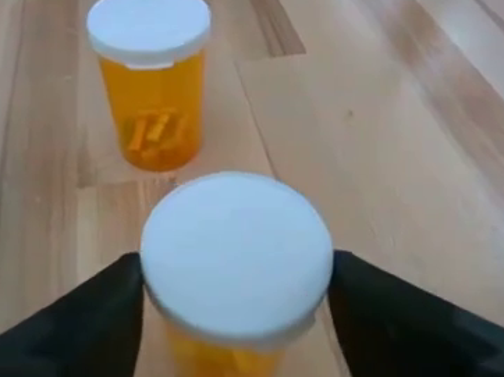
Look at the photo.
> What planar move lines the claw up with the white cap at [234, 239], no forward motion?
Left 0.2 centimeters; up 1.0 centimeters.
